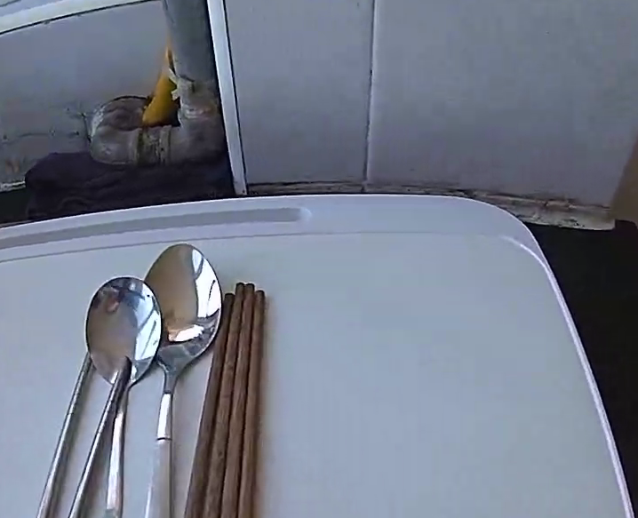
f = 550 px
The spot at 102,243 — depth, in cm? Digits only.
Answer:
29.8
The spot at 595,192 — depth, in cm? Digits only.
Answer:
38.9
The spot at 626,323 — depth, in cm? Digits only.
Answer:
32.8
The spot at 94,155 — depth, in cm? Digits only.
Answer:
40.1
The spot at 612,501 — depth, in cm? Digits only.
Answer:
18.5
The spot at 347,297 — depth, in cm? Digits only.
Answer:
26.3
